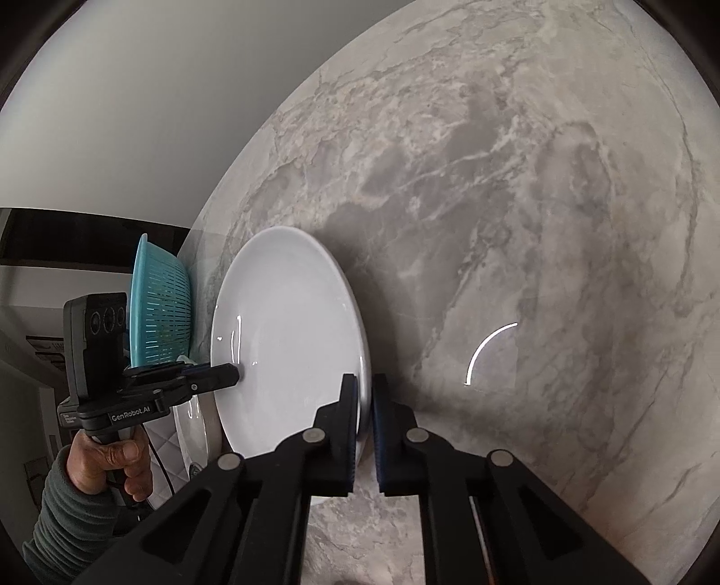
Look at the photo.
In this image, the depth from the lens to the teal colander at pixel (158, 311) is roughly 265 millimeters.
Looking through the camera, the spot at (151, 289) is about 256 millimeters away.
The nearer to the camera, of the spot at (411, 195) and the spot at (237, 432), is the spot at (411, 195).
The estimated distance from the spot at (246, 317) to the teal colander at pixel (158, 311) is 172 millimeters.
